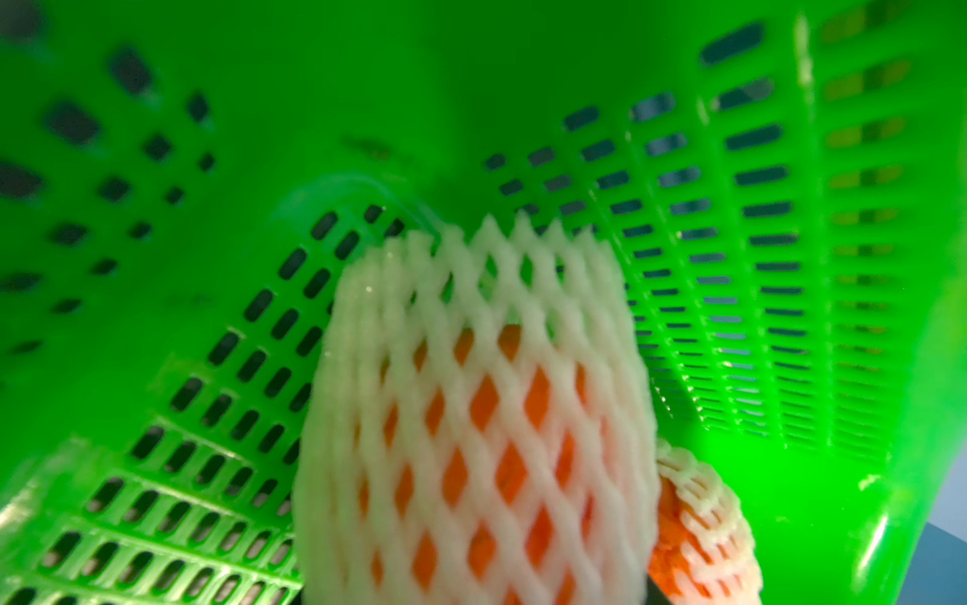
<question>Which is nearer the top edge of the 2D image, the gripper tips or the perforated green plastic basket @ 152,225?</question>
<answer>the perforated green plastic basket @ 152,225</answer>
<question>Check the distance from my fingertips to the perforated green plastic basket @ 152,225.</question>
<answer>4in</answer>
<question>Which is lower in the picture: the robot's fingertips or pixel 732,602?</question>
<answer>pixel 732,602</answer>
